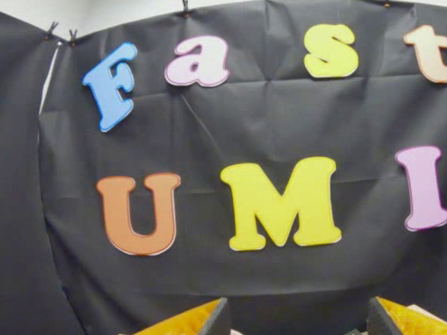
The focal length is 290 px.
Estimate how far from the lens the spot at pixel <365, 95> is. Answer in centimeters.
84.1
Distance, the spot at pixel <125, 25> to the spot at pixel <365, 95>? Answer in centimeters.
102.9
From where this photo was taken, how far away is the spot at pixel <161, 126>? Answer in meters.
0.973
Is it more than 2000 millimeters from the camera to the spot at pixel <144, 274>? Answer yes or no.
no
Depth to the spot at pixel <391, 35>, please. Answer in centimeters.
84.5
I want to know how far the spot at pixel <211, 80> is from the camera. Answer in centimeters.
94.7
